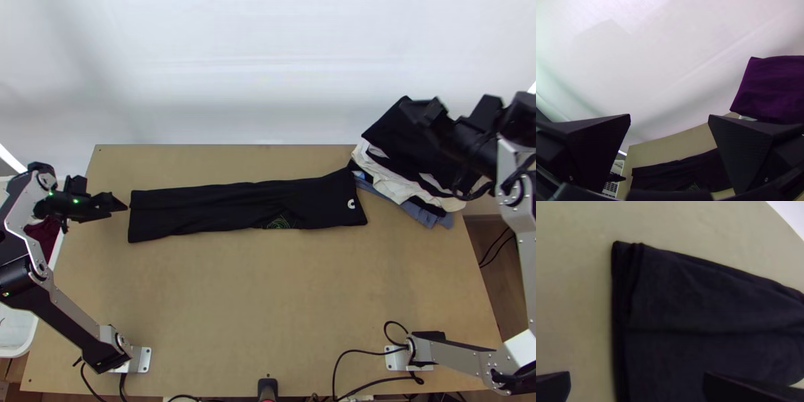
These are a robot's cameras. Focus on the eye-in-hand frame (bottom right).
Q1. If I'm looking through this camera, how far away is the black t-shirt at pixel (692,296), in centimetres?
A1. About 21.1 cm

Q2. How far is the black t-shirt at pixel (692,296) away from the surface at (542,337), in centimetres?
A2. About 13.4 cm

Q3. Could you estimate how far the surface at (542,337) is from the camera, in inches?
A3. About 5.2 in

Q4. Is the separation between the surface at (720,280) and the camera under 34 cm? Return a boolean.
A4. True

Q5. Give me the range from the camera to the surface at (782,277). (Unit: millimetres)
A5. About 372 mm

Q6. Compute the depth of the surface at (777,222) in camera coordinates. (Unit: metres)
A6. About 0.411 m

